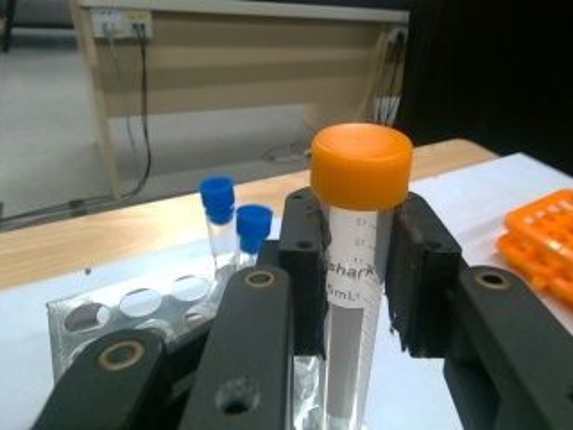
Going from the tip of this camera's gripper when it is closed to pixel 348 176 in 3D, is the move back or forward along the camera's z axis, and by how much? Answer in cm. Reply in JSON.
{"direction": "back", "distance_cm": 2.6}

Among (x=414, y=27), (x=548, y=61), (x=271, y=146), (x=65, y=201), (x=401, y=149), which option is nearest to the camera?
(x=401, y=149)

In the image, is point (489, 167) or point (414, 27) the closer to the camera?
point (489, 167)

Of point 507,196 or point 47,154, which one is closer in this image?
point 507,196

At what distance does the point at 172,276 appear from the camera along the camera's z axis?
0.680ft

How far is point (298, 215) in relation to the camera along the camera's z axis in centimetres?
9.5

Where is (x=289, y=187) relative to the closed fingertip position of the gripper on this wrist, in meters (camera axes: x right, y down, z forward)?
(-0.013, -0.036, 0.365)

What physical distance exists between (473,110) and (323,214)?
1.44 metres

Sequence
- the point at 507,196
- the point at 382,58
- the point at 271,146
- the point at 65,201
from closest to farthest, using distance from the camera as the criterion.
the point at 507,196
the point at 65,201
the point at 382,58
the point at 271,146

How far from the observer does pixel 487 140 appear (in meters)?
1.29

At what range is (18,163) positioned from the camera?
1726 mm

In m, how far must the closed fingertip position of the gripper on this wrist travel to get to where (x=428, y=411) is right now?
0.18

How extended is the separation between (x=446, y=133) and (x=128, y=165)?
4.174 ft

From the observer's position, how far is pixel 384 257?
9.7cm

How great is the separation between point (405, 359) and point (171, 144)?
1.92 m

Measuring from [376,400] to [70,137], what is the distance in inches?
83.73

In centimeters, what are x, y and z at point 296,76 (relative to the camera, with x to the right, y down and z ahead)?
(4.5, -58.2, 163.0)

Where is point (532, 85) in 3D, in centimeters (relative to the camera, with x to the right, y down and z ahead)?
(74.0, -39.1, 111.4)

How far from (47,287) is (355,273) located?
0.27 meters

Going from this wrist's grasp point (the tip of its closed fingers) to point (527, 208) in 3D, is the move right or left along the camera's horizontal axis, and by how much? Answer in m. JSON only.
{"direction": "right", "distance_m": 0.208}

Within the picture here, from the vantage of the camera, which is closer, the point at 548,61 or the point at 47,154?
the point at 548,61

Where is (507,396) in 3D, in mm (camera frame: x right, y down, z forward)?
(31, 26, 53)

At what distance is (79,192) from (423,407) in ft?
5.37

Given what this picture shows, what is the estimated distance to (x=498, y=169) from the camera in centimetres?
52.0

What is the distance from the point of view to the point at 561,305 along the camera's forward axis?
0.31m

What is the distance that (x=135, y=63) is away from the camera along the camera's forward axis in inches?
52.04

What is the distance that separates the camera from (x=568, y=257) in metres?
0.30
